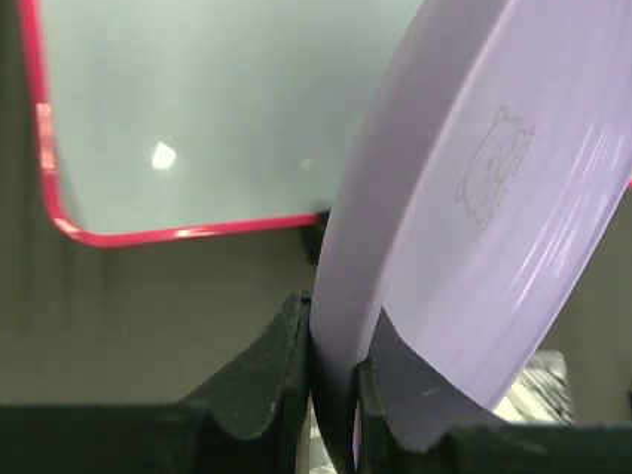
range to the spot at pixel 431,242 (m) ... 0.157
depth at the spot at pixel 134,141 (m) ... 0.257
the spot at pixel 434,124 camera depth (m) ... 0.084
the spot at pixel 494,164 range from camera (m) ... 0.167
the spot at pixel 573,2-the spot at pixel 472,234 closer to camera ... spot at pixel 573,2
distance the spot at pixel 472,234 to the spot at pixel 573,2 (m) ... 0.070
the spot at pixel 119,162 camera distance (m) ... 0.258
